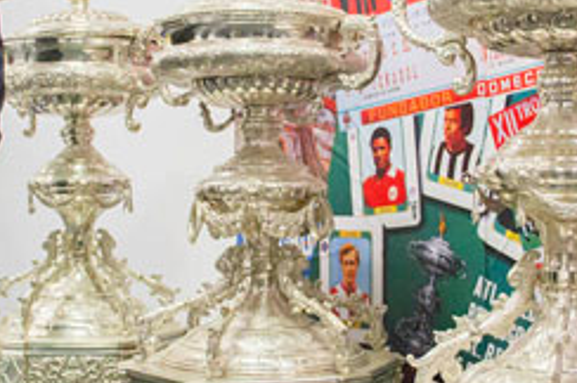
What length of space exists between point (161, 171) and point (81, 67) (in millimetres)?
770

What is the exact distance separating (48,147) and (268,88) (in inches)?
72.3

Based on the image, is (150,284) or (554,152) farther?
(150,284)

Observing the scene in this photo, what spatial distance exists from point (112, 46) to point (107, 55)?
0.8 inches

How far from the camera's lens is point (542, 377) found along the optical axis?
49.5 inches

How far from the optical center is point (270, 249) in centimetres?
177

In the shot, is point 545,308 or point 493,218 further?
point 493,218

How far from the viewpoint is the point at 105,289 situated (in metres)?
2.21

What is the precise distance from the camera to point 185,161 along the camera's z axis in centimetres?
279

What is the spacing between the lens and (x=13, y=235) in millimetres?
3607

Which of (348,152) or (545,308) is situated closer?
(545,308)

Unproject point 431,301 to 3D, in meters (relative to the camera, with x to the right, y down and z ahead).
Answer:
(0.26, 0.20, 2.08)

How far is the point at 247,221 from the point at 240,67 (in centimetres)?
25

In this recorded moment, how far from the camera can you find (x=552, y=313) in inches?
52.1

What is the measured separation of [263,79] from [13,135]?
2110mm

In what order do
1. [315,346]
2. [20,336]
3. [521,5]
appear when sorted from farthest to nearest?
[20,336] > [315,346] > [521,5]

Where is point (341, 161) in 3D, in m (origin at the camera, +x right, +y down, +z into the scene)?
(0.11, -0.06, 2.28)

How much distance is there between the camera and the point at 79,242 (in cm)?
224

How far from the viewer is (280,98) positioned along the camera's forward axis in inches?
68.6

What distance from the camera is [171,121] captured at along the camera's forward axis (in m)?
2.84

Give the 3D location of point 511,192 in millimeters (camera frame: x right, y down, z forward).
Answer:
(262, 1, 1309)

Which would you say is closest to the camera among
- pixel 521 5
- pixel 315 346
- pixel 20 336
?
pixel 521 5

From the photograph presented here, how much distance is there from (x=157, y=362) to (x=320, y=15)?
595mm
